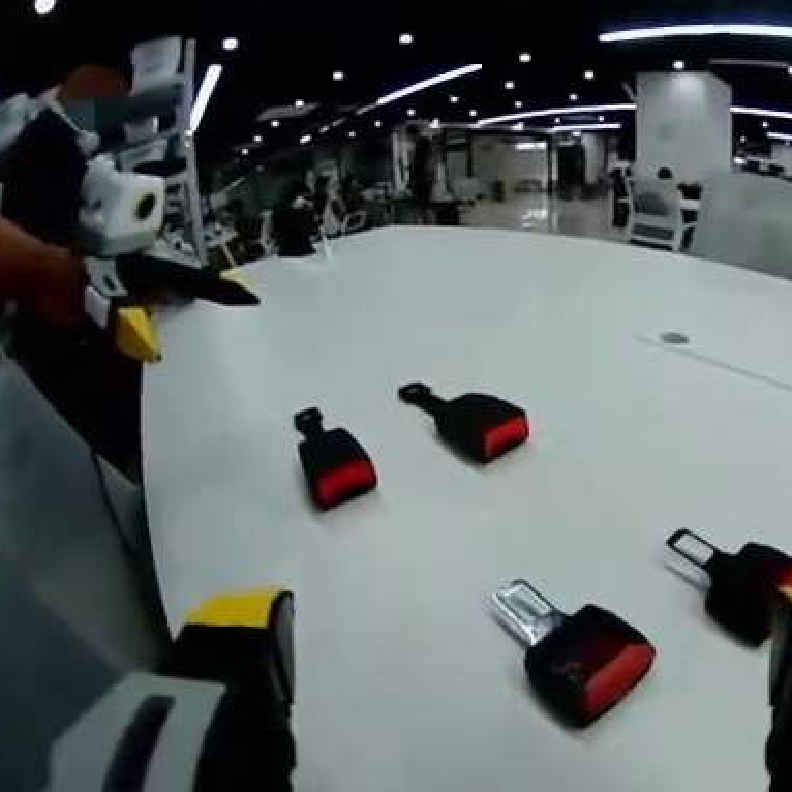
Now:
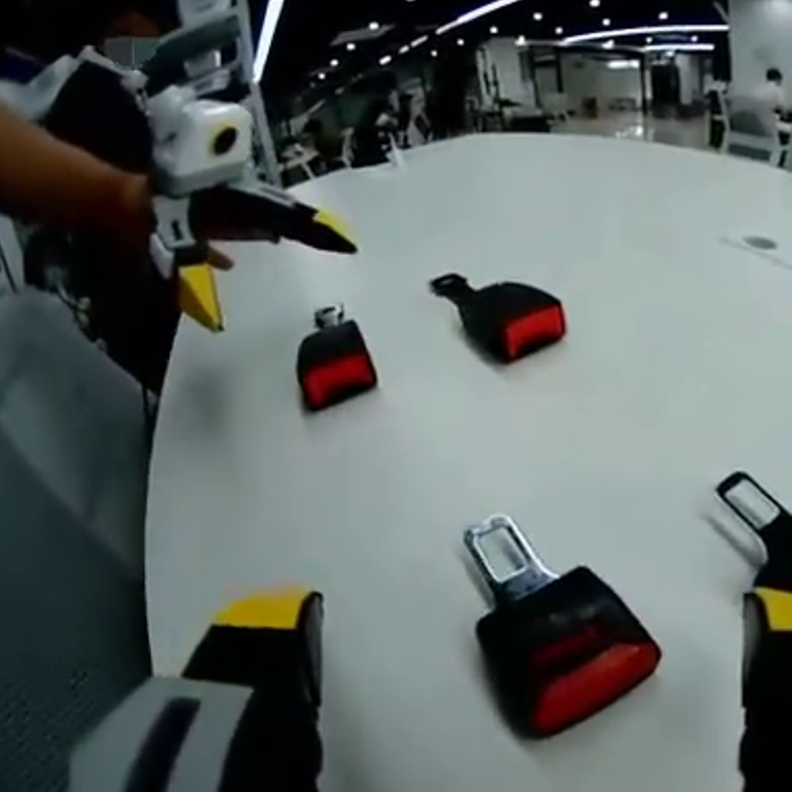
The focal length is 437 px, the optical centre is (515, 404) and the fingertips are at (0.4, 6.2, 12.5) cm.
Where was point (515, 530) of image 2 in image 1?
[533, 587]
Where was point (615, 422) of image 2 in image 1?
[581, 503]
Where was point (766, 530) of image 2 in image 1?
[707, 565]
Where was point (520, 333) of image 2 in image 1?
[494, 439]
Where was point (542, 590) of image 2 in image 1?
[565, 623]
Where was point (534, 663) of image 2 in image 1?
[577, 667]
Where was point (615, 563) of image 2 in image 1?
[607, 599]
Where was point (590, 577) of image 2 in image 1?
[597, 610]
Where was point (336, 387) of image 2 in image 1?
[343, 489]
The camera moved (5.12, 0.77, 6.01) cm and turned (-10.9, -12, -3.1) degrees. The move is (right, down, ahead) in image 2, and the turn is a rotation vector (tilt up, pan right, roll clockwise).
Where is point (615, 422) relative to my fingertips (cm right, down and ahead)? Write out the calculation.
Same point in image 1: (581, 503)
Lens distortion: small
Without the rotation = (581, 503) rotated by (10.9, 12, 3.1) degrees = (673, 427)
Parallax in x = 673 - 615 = 58 px
Pixels from centre = 673 - 515 = 158 px
Depth = (focal length * move right - pixels from centre * move ahead) / parallax = (437 * 5.12 - 158 * 6.01) / 58 = (2237.44 - 949.58) / 58 = 1287.86 / 58 = 22.2 cm
Right of the camera = (x - centre x) * depth / focal length = (615 - 515) * 22.2 / 437 = 5.1 cm
Down from the camera = (y - centre y) * depth / focal length = (422 - 404) * 22.2 / 437 = 0.9 cm
Offset = (right, down, depth) - fingertips = (5.1, 0.9, 22.2) - (0.4, 6.2, 12.5) = (4.7, -5.3, 9.7) cm
Between the fingers? no
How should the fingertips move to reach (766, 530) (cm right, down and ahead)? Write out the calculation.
Same point in image 1: (707, 565)
Lens distortion: too large to triangulate
Depth by eye ~ 14.7 cm
Right of the camera ~ 9.9 cm
Down from the camera ~ 5.0 cm
Offset = (right, down, depth) - fingertips = (9.9, 5.0, 14.7) - (0.4, 6.2, 12.5) = (9.5, -1.2, 2.2) cm
Between the fingers? no
